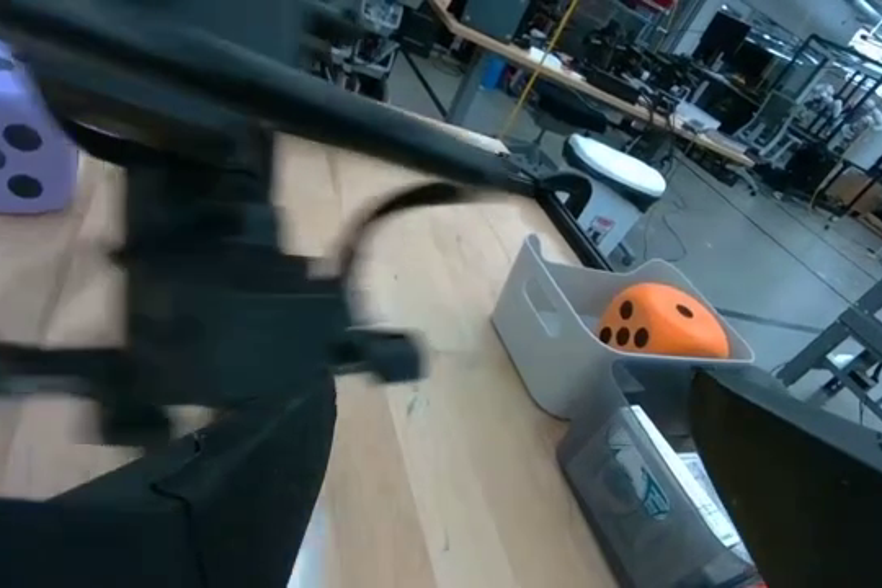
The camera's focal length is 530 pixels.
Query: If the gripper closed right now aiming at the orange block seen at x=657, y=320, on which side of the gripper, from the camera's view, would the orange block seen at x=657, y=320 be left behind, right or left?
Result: Right.
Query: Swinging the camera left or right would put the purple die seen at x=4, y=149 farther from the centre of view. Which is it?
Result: Right.
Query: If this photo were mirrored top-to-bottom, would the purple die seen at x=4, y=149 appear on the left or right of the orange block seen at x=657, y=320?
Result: Left.
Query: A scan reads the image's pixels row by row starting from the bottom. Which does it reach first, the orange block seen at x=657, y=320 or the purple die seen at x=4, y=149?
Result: The orange block.
